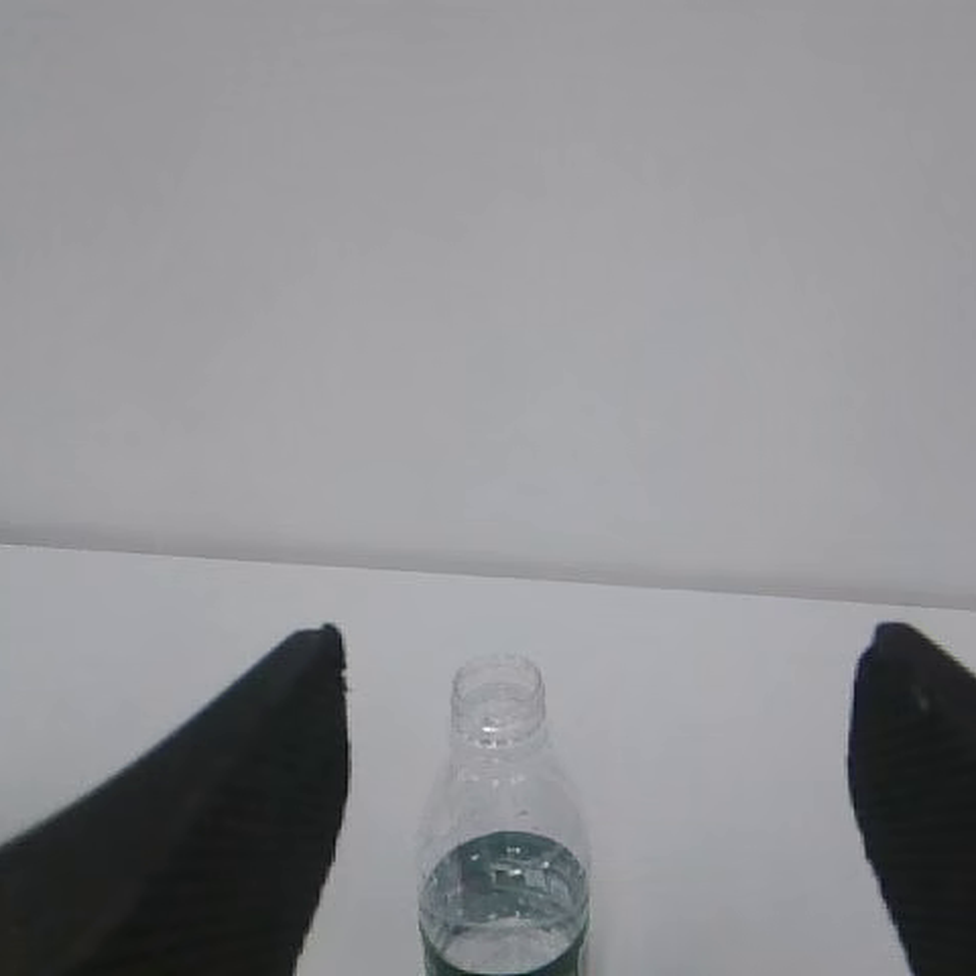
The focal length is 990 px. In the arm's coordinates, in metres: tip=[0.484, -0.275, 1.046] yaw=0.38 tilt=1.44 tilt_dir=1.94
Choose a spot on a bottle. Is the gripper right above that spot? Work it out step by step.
Bottle: pixel (503, 855)
Where the gripper would land: below the picture
Error right in the picture ~ -0.014 m
Error up in the picture ~ 0.111 m
Picture right, in the arm's axes = (cos(yaw), sin(yaw)) = (cos(0.38), sin(0.38)) = (0.929, 0.371)
Picture up, in the arm's axes = (-sin(yaw), cos(yaw)) = (-0.371, 0.929)
Move = error right * picture right + error up * picture up = -0.014 * (0.929, 0.371) + 0.111 * (-0.371, 0.929) = (-0.054, 0.098) m
Target = tip + move = (0.484, -0.275) + (-0.054, 0.098) = (0.430, -0.177) m
Length of the move = sqrt((-0.054)**2 + 0.098**2) = 0.112 m
Lined up (within 0.02 m)? 0.112 >= 0.02, so no
